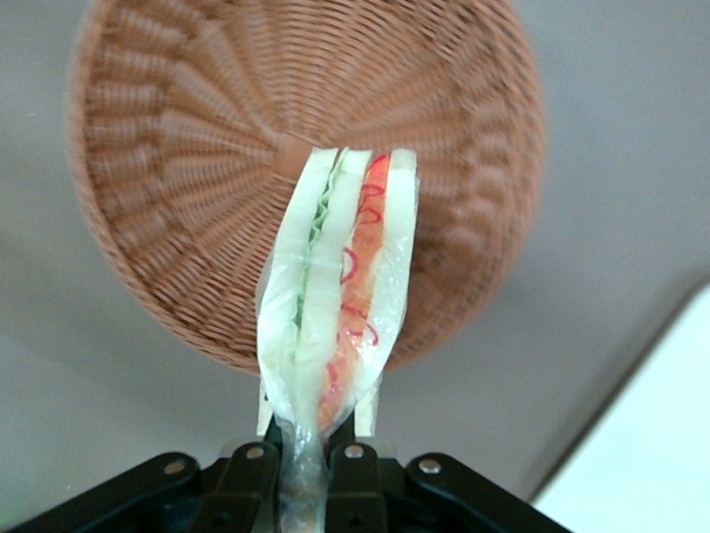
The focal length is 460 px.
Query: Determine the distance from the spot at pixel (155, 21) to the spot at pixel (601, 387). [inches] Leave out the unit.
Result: 15.5
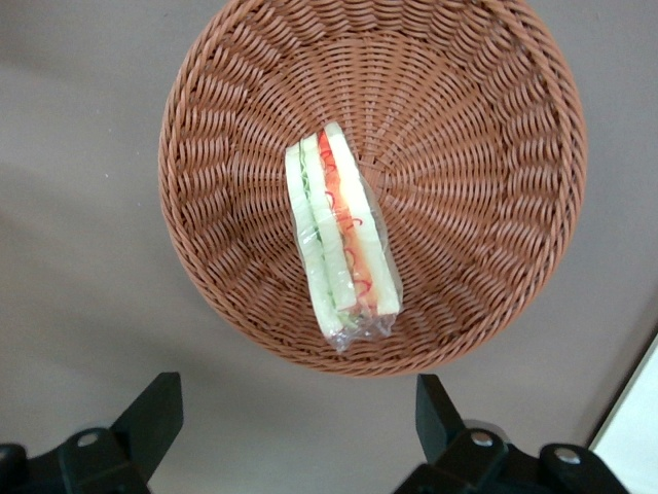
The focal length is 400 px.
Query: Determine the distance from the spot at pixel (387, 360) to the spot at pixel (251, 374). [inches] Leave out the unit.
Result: 5.7
